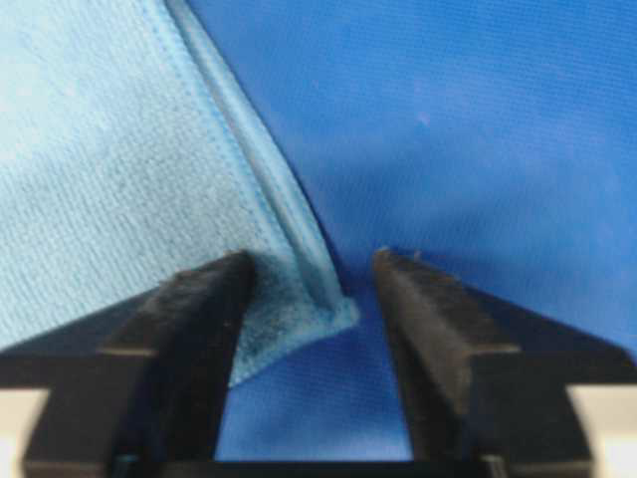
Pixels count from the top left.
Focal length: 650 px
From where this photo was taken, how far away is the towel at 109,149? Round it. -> 16 centimetres.
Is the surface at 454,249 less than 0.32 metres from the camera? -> Yes.
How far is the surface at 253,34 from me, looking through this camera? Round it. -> 16 centimetres.
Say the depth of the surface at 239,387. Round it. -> 16 centimetres.
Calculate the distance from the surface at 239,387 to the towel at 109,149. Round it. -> 7 centimetres.
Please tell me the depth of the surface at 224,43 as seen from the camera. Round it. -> 16 centimetres.
